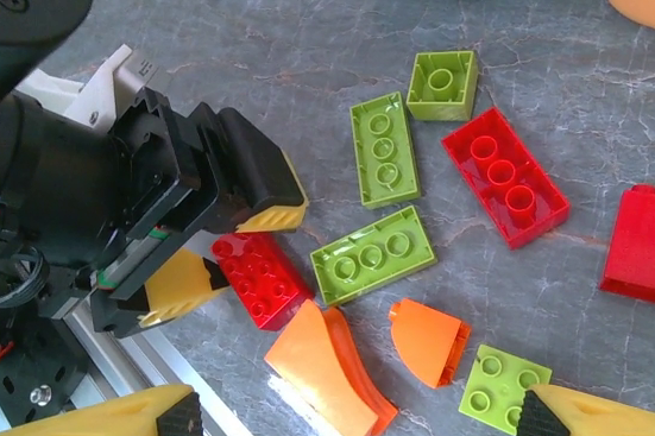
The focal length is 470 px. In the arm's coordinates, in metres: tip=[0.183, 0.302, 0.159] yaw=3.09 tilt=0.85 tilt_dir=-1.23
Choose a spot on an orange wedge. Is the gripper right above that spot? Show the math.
Orange wedge: at (331, 371)
Going straight down, the gripper lands at: (471, 393)
Error right in the image ≈ -0.063 m
Error up in the image ≈ 0.010 m
Image right, in the arm's axes = (cos(yaw), sin(yaw)) = (cos(3.09), sin(3.09)) = (-0.999, 0.052)
Image up, in the arm's axes = (-sin(yaw), cos(yaw)) = (-0.052, -0.999)
Move = error right · image right + error up · image up = -0.063 · (-0.999, 0.052) + 0.010 · (-0.052, -0.999) = (0.062, -0.013) m
Target = tip + move = (0.183, 0.302) + (0.062, -0.013) = (0.245, 0.289) m
Length of the move = √(0.062² + (-0.013)²) = 0.063 m
Lined up (within 0.02 m)? 0.063 ≥ 0.02, so no
